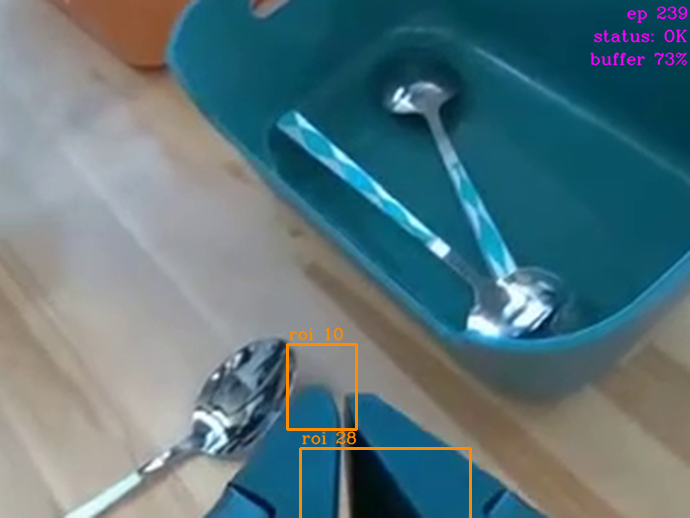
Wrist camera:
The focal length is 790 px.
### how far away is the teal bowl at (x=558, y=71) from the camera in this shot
Roughly 33.9 centimeters.

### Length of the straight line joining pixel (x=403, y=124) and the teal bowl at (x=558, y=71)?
Roughly 6.7 centimeters.

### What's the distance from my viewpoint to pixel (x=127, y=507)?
Roughly 29.0 centimeters.

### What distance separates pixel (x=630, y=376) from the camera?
Roughly 28.1 centimeters.

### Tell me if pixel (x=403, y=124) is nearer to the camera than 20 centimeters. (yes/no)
No.

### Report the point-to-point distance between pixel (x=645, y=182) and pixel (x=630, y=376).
Roughly 7.9 centimeters.

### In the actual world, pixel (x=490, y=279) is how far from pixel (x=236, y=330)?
Roughly 10.3 centimeters.

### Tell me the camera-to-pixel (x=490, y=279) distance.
Roughly 30.0 centimeters.

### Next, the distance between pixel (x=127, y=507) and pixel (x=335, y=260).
Roughly 12.8 centimeters.

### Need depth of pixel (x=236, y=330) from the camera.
Roughly 32.1 centimeters.

